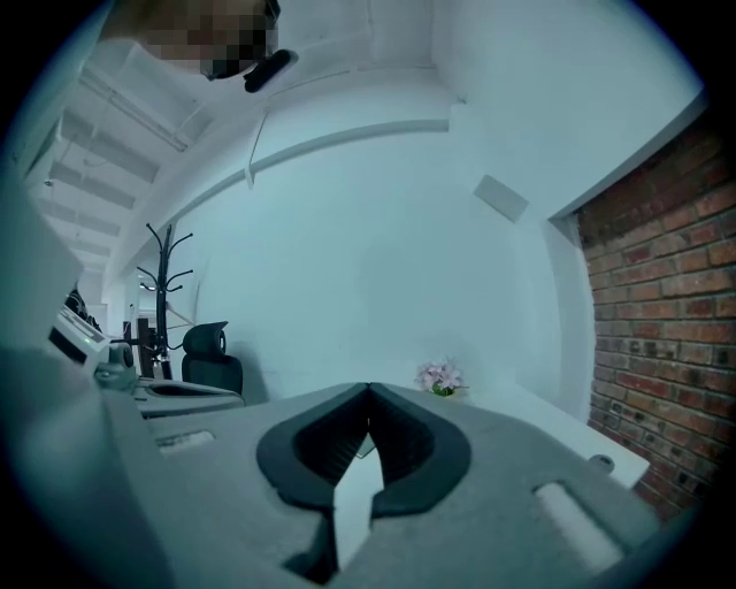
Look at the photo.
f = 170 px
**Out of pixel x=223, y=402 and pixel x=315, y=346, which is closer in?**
pixel x=223, y=402

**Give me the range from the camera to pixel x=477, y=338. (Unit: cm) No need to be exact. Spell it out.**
sixty-five centimetres

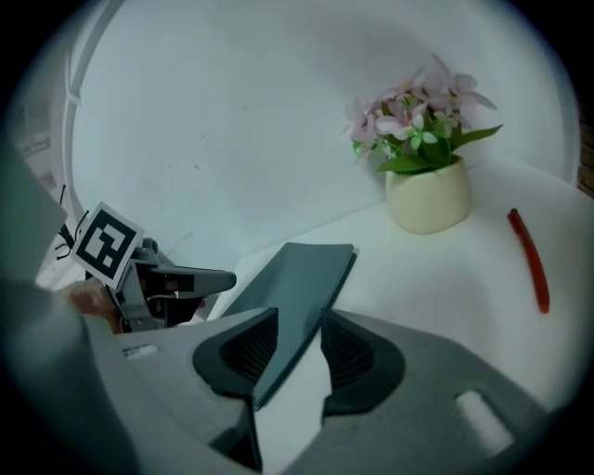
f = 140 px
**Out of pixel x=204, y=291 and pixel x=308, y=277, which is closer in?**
pixel x=204, y=291

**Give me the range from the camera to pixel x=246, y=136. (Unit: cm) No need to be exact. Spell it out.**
twenty-three centimetres

